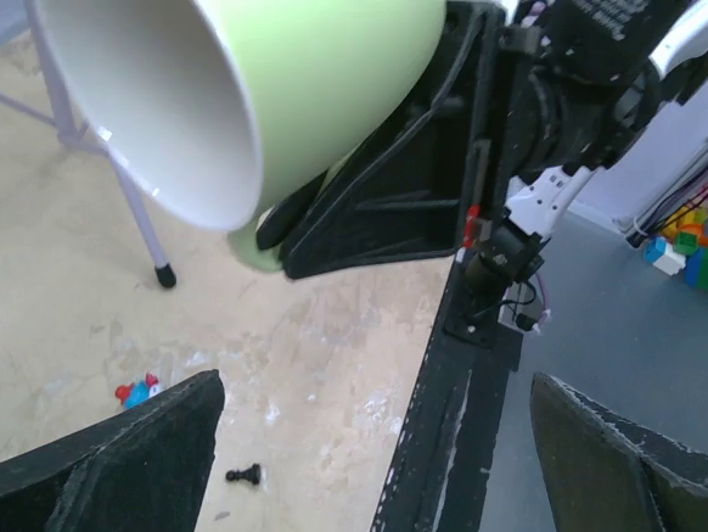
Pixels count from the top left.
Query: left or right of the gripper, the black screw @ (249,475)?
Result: The answer is left.
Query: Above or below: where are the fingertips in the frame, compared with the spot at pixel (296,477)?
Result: In the frame, the fingertips are above the spot at pixel (296,477).
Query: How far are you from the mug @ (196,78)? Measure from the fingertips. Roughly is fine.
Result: Distance is 4in.
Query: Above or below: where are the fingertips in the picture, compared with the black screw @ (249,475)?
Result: In the picture, the fingertips are above the black screw @ (249,475).
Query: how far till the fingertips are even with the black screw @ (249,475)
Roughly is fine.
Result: Roughly 5in.
